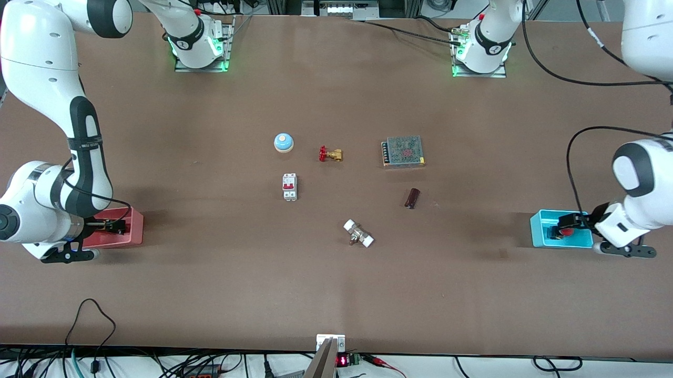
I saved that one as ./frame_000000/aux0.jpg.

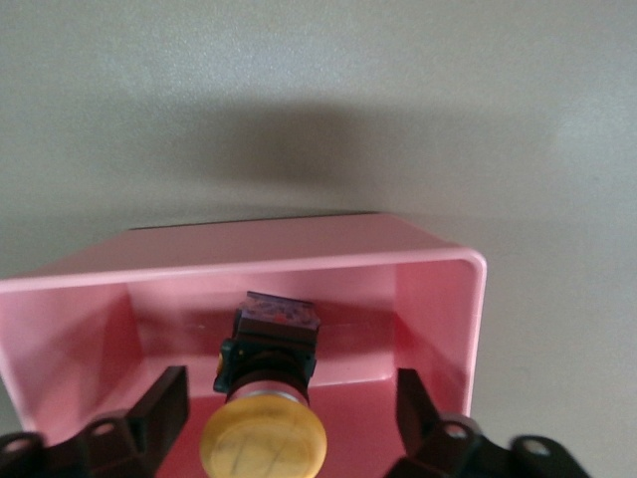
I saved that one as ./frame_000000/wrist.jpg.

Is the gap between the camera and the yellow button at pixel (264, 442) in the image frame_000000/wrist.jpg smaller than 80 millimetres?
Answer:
No
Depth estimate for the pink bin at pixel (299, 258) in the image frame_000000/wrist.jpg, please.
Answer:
That's 112 millimetres.
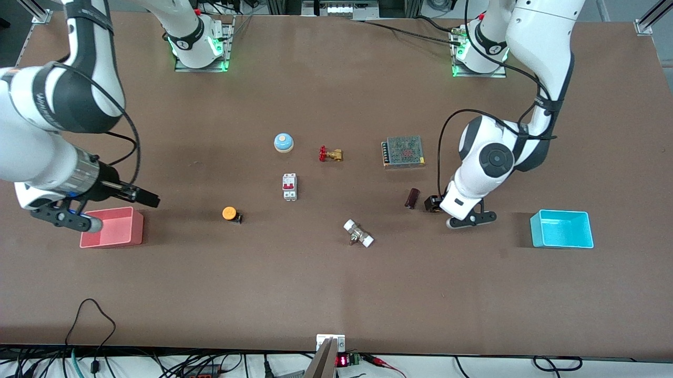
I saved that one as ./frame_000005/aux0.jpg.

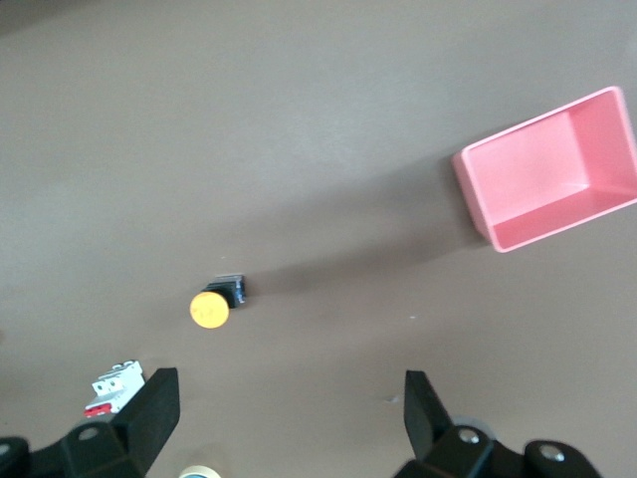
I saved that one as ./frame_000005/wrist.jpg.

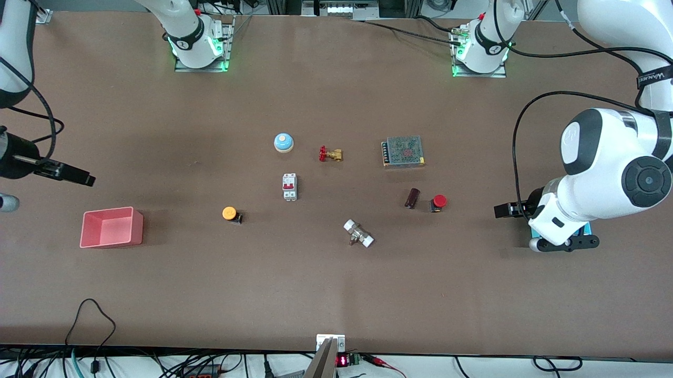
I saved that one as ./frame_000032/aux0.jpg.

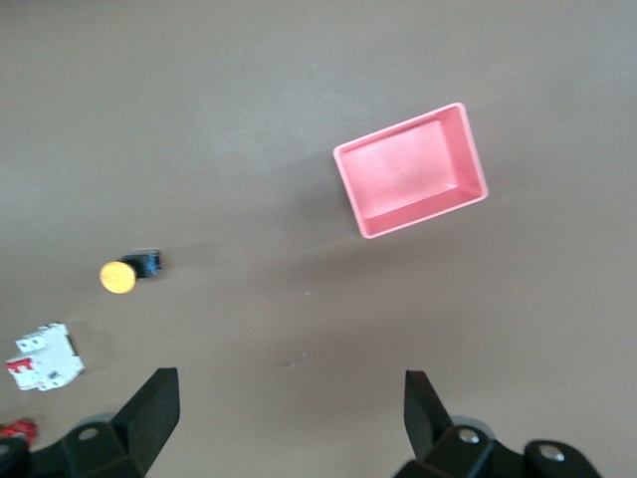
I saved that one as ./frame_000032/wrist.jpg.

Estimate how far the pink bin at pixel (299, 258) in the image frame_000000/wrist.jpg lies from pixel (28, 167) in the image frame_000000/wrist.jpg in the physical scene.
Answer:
It comes to 131 millimetres.
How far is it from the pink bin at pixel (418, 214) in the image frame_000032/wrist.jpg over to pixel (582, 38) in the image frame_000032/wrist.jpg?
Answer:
approx 286 millimetres
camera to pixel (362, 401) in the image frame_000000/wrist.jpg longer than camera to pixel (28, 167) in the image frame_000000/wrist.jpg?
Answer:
Yes
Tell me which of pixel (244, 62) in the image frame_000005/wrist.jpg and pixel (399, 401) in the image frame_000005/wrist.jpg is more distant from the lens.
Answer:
Pixel (399, 401) in the image frame_000005/wrist.jpg is the more distant one.
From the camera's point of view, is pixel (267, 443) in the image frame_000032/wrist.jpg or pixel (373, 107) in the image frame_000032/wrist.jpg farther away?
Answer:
Pixel (267, 443) in the image frame_000032/wrist.jpg, it's more distant.
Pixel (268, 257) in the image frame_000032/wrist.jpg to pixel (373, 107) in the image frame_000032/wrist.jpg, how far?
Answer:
I'd say 235 millimetres.
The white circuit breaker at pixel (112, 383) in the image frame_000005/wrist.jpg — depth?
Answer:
I'd say 453 millimetres.
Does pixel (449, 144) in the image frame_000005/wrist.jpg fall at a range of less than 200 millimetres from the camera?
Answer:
No
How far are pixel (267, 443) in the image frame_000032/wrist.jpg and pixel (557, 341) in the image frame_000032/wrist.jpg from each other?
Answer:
Best guess: 448 millimetres.
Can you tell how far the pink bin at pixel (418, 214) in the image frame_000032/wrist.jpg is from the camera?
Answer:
I'd estimate 448 millimetres.
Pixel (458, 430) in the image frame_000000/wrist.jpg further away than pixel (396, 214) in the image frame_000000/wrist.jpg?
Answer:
No
